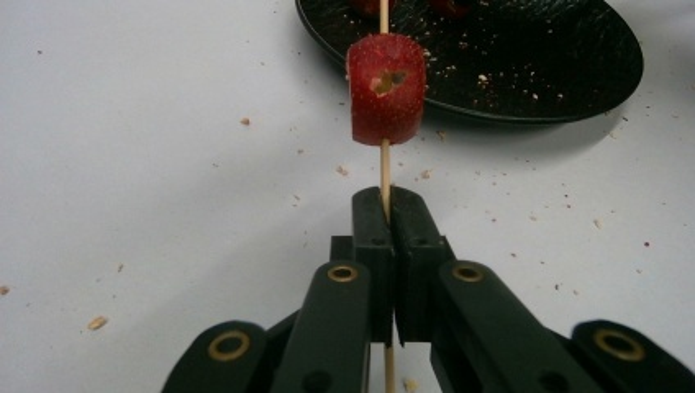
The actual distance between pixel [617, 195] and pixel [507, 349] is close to 16 cm.
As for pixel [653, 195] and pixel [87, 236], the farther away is pixel [653, 195].
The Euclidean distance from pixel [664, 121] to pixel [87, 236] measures 30 cm.
